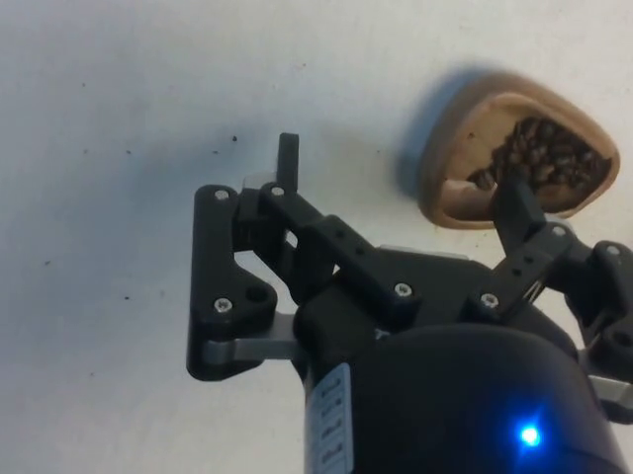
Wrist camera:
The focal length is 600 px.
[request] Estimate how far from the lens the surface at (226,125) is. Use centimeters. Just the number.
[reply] 27.3
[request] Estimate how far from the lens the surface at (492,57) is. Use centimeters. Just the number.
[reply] 26.5
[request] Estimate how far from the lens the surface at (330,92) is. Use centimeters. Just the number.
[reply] 26.8
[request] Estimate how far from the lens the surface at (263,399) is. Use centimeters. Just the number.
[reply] 40.0
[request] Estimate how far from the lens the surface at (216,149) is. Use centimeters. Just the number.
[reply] 28.0
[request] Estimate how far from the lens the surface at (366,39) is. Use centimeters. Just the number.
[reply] 25.5
